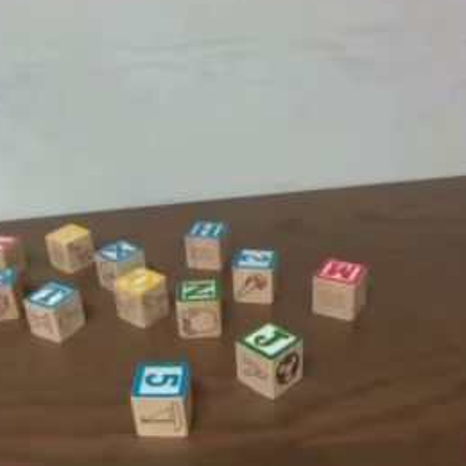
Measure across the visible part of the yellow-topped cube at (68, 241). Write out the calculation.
Physical size ≈ 4.0 cm
Edges: (63, 226), (78, 269)
Apparent size = √((78 − 63)² + (269 − 226)²) = 46 px
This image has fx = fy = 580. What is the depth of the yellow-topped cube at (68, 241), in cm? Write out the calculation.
Depth = focal length × physical size ÷ apparent size = 580 × 4.0 ÷ 46 = 50.4 cm
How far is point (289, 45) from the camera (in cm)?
53.8
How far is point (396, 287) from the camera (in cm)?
43.7
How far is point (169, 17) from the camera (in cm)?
52.6
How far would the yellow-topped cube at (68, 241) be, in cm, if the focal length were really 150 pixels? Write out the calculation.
Depth = focal length × physical size ÷ apparent size = 150 × 4.0 ÷ 46 = 13.0 cm
